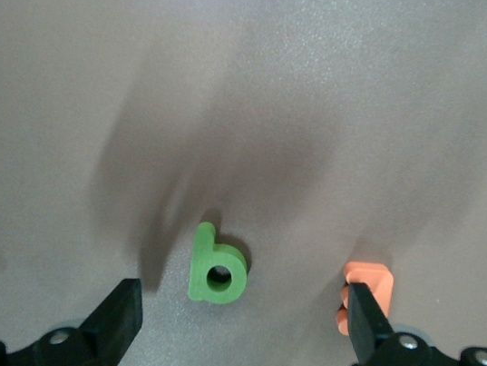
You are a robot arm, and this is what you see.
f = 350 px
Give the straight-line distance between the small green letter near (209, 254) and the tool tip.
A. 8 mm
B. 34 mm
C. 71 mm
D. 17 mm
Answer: B
